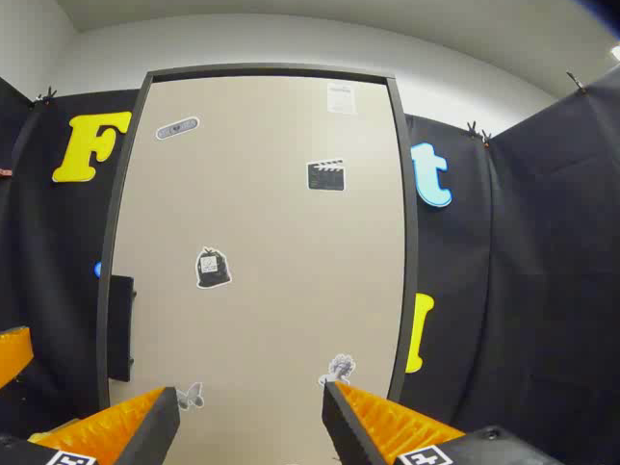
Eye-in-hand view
Operator: For the surface at <392, 36> and the surface at <180, 209>, whose distance to the camera is larger?
Robot: The farther one is the surface at <392, 36>.
Operator: If I'm looking through this camera, how far away is the surface at <225, 263> (millimeters)?
Robot: 340 millimeters.
Operator: Say the depth of the surface at <496, 177>. [millimeters]
Robot: 1062 millimeters from the camera.
Operator: What's the straight distance from the surface at <225, 263> over to the surface at <496, 177> (millimeters)?
Robot: Best guess: 1154 millimeters.
Operator: Which is nearest the camera out of the surface at <281, 397> and the surface at <501, 310>?
Robot: The surface at <281, 397>, it seems.
